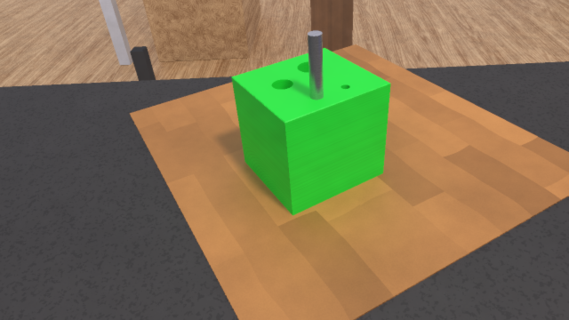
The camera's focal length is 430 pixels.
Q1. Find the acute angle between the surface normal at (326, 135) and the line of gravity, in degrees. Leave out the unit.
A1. 90

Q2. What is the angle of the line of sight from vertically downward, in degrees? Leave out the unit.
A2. 53

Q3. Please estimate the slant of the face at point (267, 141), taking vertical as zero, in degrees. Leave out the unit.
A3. 0

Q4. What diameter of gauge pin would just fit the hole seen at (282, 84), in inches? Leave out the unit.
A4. 0.6

